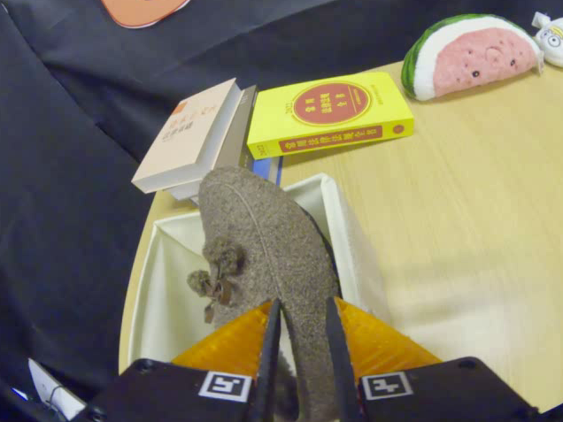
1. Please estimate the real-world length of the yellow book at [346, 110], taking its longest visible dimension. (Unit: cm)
approx. 26.8 centimeters
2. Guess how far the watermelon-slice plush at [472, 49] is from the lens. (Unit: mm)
approx. 391 millimeters
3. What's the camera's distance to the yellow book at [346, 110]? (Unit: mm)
approx. 461 millimeters
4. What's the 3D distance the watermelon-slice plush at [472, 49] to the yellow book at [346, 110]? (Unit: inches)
approx. 10.3 inches
